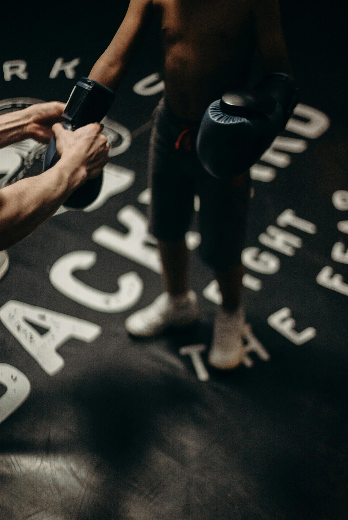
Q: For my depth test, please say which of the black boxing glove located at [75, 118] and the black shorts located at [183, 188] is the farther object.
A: the black shorts
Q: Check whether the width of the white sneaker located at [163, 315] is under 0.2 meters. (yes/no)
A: yes
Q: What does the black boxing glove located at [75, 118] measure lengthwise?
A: 0.25 meters
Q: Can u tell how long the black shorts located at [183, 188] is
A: 0.39 meters
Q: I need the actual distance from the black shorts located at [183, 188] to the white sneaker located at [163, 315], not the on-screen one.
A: 0.38 meters
